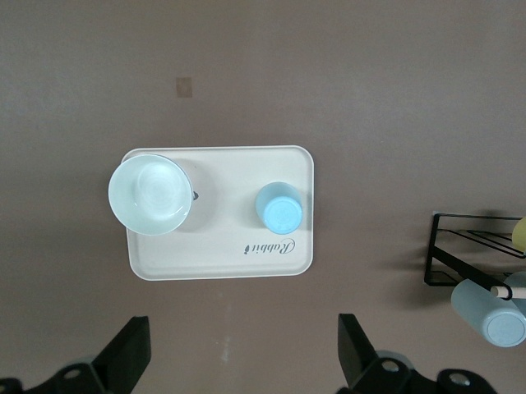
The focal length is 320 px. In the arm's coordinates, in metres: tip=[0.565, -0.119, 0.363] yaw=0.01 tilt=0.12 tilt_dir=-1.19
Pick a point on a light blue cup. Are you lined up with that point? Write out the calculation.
Light blue cup: at (279, 208)
Where the gripper would land: (249, 194)
Offset right in the image: about 0.042 m
Offset up in the image: about -0.004 m
Image right, in the arm's axes = (cos(yaw), sin(yaw)) = (cos(0.01), sin(0.01)) = (1.000, 0.010)
Image up, in the arm's axes = (-sin(yaw), cos(yaw)) = (-0.010, 1.000)
Move = offset right * image right + offset up * image up = 0.042 * (1.000, 0.010) + (-0.004) * (-0.010, 1.000) = (0.042, -0.004) m
Goal = tip + move = (0.565, -0.119) + (0.042, -0.004) = (0.607, -0.123) m
Distance to move = sqrt(0.042^2 + (-0.004)^2) = 0.042 m
Lined up (within 0.02 m)? 0.042 >= 0.02, so no
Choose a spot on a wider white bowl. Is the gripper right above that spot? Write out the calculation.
Wider white bowl: at (149, 194)
Where the gripper would land: (249, 194)
Offset right in the image: about -0.156 m
Offset up in the image: about 0.007 m
Image right, in the arm's axes = (cos(yaw), sin(yaw)) = (cos(0.01), sin(0.01)) = (1.000, 0.010)
Image up, in the arm's axes = (-sin(yaw), cos(yaw)) = (-0.010, 1.000)
Move = offset right * image right + offset up * image up = -0.156 * (1.000, 0.010) + 0.007 * (-0.010, 1.000) = (-0.156, 0.005) m
Goal = tip + move = (0.565, -0.119) + (-0.156, 0.005) = (0.409, -0.114) m
Distance to move = sqrt((-0.156)^2 + 0.005^2) = 0.156 m
Lined up (within 0.02 m)? 0.156 >= 0.02, so no
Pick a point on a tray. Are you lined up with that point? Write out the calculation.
Tray: at (223, 255)
Where the gripper would land: (249, 194)
Offset right in the image: about -0.048 m
Offset up in the image: about -0.104 m
Image right, in the arm's axes = (cos(yaw), sin(yaw)) = (cos(0.01), sin(0.01)) = (1.000, 0.010)
Image up, in the arm's axes = (-sin(yaw), cos(yaw)) = (-0.010, 1.000)
Move = offset right * image right + offset up * image up = -0.048 * (1.000, 0.010) + (-0.104) * (-0.010, 1.000) = (-0.047, -0.104) m
Goal = tip + move = (0.565, -0.119) + (-0.047, -0.104) = (0.518, -0.223) m
Distance to move = sqrt((-0.047)^2 + (-0.104)^2) = 0.114 m
Lined up (within 0.02 m)? 0.114 >= 0.02, so no
